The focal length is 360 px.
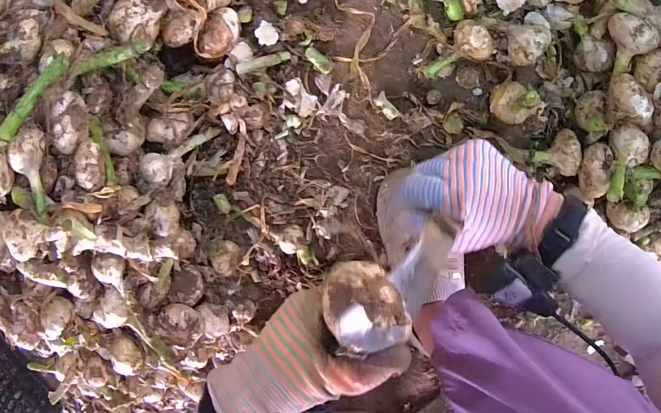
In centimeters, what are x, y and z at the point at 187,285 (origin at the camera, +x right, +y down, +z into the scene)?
(-16.9, 9.1, 38.8)

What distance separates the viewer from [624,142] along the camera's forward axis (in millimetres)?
301

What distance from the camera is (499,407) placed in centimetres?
18.7

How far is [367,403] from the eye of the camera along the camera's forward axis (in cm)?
51.3

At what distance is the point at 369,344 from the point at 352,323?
0.054 feet

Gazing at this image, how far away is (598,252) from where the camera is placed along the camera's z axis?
0.22 m

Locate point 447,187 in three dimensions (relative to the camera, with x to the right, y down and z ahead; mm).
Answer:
(82, -13, 241)

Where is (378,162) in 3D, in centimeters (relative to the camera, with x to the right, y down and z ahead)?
(5.4, -5.1, 40.8)

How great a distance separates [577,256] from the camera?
0.742 feet

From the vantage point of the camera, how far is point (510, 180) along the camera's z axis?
0.26m

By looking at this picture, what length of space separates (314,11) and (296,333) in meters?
0.33

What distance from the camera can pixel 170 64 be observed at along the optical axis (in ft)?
1.24

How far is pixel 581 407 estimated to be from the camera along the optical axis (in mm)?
138

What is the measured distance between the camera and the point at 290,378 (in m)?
0.20
